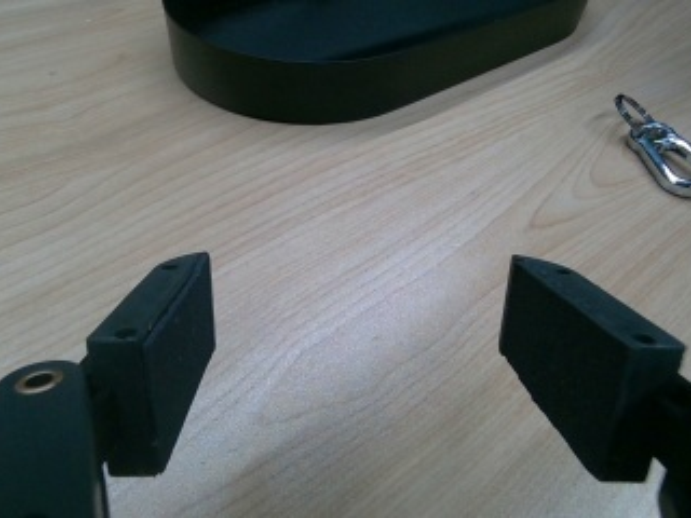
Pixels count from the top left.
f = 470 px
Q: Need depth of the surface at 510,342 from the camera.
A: Roughly 3.9in
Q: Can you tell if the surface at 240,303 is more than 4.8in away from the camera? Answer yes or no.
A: Yes
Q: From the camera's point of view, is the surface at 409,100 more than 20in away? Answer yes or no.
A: No
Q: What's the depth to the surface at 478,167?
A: Roughly 8.4in
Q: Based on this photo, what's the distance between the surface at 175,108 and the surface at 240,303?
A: Roughly 4.9in
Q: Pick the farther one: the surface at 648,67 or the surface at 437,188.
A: The surface at 648,67
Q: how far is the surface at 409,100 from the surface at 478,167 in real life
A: Roughly 2.2in
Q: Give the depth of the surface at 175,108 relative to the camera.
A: Roughly 8.9in
